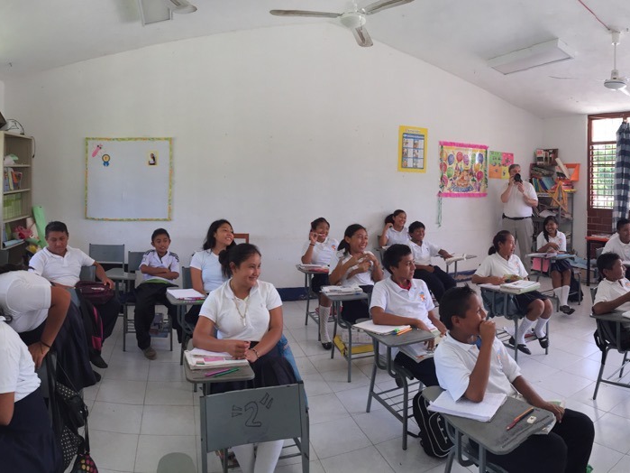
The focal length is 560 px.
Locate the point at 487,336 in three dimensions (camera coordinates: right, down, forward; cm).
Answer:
(72, 41, 229)

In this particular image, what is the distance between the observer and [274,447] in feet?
8.76

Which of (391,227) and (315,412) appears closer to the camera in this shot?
(315,412)

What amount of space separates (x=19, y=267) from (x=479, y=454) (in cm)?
245

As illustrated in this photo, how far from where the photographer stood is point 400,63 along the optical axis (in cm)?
761

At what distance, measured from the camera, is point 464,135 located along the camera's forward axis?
8234 mm

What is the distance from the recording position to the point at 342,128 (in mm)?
7364

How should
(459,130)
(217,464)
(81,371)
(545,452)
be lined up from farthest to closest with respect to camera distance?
(459,130), (81,371), (217,464), (545,452)

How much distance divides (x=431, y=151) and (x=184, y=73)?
11.3 feet

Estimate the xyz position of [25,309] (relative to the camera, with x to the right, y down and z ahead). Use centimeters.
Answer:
(-141, 36, 291)

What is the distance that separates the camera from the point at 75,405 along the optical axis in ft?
7.94

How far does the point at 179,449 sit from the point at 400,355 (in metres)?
1.36

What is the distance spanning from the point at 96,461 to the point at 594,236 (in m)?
7.30

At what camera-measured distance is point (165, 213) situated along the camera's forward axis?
22.6 feet

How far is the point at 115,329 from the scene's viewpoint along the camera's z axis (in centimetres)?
586

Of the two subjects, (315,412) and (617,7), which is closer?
(315,412)

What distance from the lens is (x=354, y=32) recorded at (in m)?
4.84

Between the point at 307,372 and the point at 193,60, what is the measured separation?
413cm

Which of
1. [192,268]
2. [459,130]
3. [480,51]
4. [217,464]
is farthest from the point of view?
[459,130]

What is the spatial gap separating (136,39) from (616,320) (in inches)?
218

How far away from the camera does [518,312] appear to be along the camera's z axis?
4664mm

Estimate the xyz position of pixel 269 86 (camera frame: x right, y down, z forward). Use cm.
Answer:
(-55, -185, 704)

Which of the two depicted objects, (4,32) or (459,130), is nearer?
(4,32)
